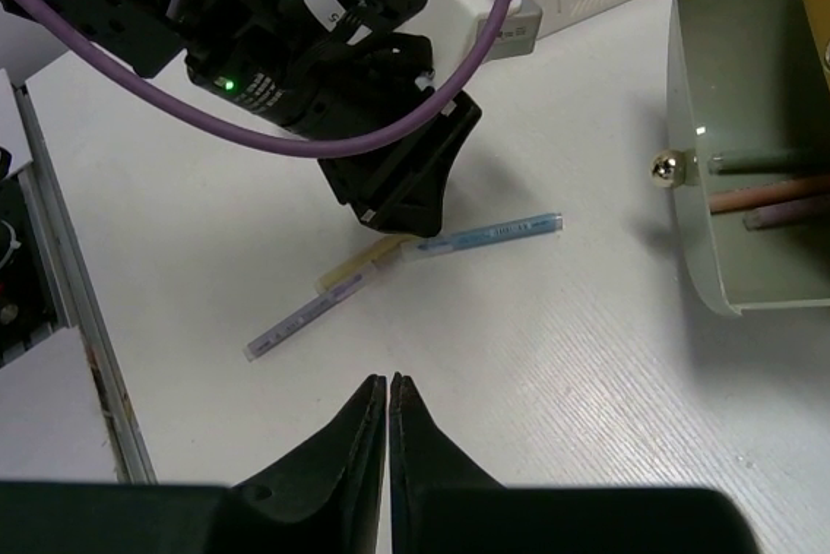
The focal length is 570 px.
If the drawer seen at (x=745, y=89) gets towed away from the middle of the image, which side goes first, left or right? right
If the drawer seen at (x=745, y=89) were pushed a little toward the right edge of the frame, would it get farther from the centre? yes
